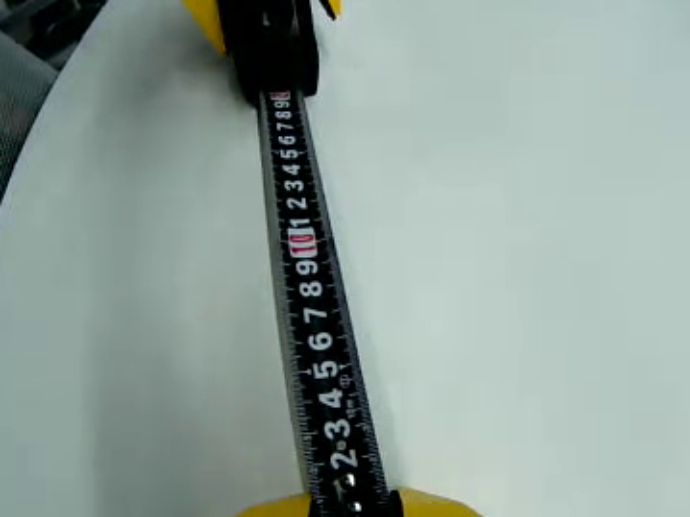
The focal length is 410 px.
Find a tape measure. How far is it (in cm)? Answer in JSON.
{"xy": [335, 429], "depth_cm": 12.2}
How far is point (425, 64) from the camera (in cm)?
20.8
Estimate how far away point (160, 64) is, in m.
0.230
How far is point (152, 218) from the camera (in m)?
0.172
